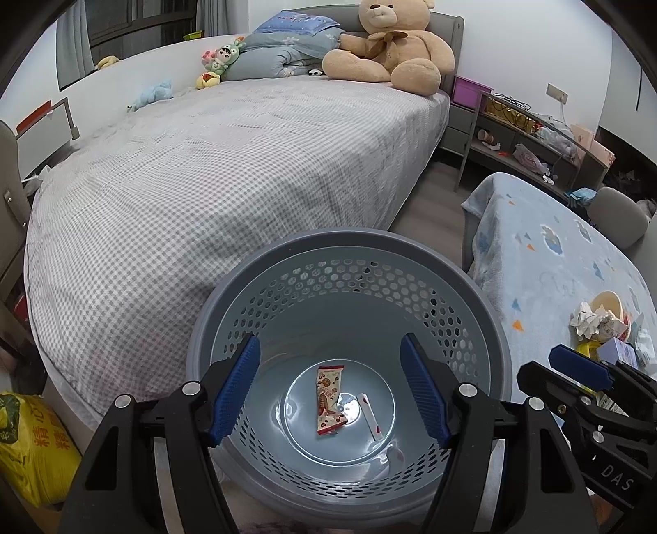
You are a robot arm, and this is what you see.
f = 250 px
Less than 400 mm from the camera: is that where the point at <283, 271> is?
Yes

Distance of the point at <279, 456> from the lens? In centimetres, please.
The point at <279, 456> sits about 20.2 cm away.

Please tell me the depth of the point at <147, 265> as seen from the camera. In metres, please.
It's roughly 0.168 m from the lens.

